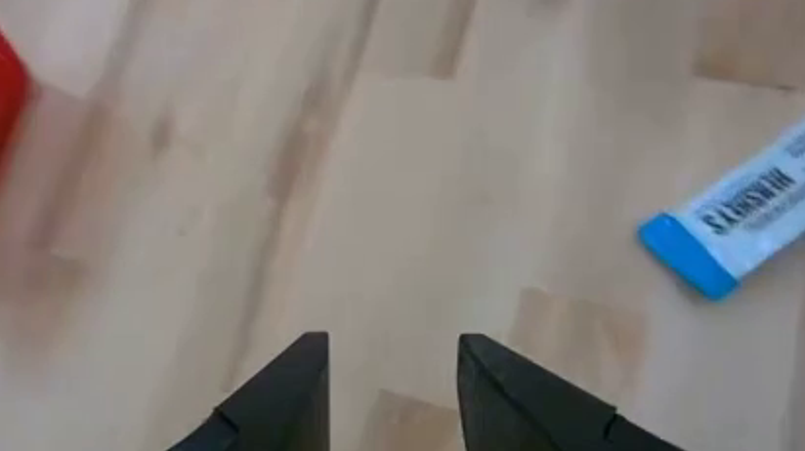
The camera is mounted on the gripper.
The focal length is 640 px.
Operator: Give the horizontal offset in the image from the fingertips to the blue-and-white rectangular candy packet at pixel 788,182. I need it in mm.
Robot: 137 millimeters to the right
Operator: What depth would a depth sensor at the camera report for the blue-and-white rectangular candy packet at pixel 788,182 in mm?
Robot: Approx. 205 millimeters
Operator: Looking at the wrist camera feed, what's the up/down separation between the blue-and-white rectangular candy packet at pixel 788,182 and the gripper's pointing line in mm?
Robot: 6 millimeters up
